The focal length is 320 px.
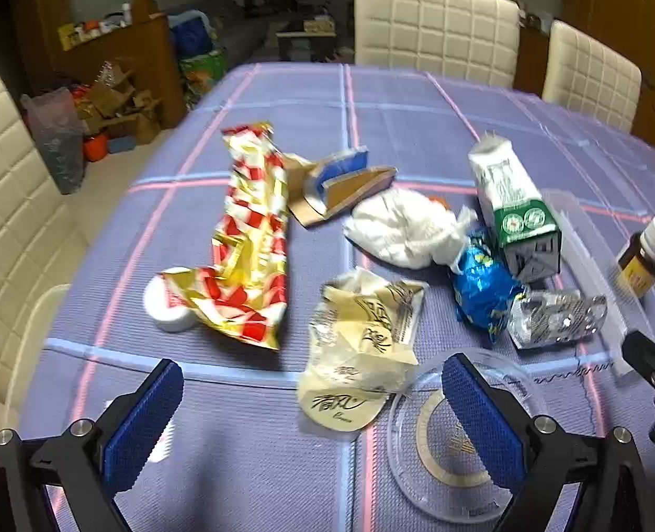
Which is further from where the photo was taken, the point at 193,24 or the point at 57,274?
the point at 193,24

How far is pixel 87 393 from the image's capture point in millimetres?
137

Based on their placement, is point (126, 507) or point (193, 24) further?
point (193, 24)

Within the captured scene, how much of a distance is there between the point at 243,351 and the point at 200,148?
23.5 cm

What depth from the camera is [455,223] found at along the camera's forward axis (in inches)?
6.70

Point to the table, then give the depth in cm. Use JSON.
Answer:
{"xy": [259, 487], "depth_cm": 11.8}

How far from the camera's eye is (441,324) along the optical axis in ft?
0.576

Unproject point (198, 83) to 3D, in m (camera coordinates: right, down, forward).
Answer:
(-1.014, -1.462, 2.111)

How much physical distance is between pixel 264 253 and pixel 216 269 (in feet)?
0.100

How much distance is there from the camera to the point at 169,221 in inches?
9.00

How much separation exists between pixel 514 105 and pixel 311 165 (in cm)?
44.3

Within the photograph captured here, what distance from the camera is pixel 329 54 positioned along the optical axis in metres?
2.848

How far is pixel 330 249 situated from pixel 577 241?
0.742ft

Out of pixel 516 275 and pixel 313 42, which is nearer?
pixel 516 275

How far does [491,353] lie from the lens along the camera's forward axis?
0.163 m

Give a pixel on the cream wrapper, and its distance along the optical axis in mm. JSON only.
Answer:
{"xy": [364, 346], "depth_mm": 137}

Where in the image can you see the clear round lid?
[459, 456]

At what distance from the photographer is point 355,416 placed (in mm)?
136

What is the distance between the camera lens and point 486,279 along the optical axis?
0.518ft

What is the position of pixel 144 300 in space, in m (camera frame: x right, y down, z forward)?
(-0.117, 0.022, 0.181)
